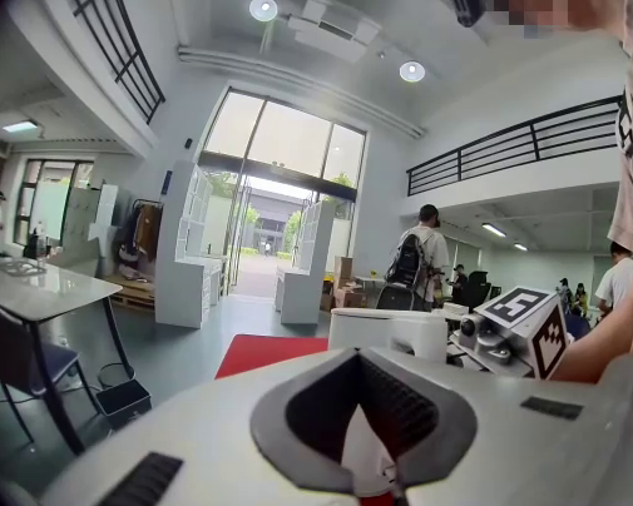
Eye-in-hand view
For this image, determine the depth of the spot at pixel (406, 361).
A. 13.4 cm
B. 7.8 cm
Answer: B. 7.8 cm
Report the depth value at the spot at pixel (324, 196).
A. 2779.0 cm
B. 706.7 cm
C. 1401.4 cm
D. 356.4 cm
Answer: D. 356.4 cm
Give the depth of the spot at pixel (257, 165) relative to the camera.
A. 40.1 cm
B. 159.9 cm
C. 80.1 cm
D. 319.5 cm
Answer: D. 319.5 cm
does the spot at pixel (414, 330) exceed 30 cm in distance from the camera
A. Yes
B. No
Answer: B. No
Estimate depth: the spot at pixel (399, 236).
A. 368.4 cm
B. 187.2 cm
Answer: A. 368.4 cm
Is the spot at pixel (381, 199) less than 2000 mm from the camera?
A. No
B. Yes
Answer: A. No
